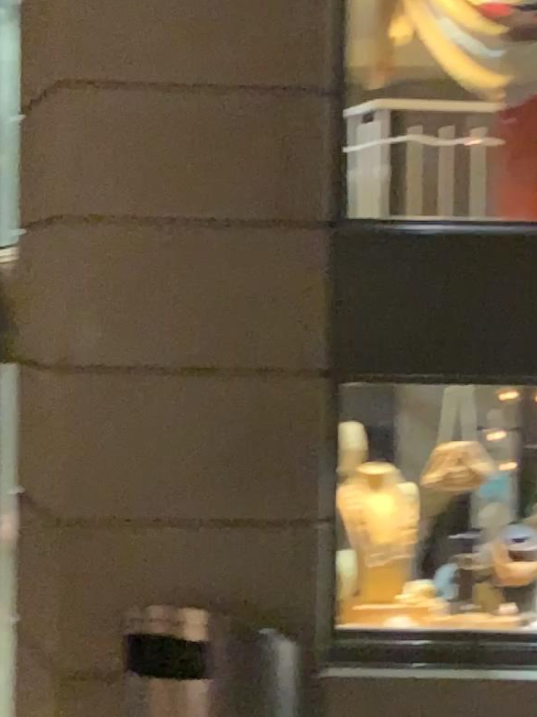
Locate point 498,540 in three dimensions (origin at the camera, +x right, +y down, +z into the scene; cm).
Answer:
(78, 62, 490)

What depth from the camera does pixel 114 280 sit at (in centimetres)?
451

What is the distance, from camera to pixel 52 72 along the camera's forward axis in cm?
452

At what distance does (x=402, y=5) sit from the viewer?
15.9ft

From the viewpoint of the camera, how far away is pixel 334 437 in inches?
185

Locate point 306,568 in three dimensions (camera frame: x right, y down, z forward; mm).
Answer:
(119, 656, 4557)

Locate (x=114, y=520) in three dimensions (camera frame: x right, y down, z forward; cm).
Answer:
(-48, 50, 454)

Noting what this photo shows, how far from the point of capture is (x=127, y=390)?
14.8 ft

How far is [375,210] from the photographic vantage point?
185 inches

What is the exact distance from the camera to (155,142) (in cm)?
451

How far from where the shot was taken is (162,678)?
4026 mm

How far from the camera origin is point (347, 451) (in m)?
4.75
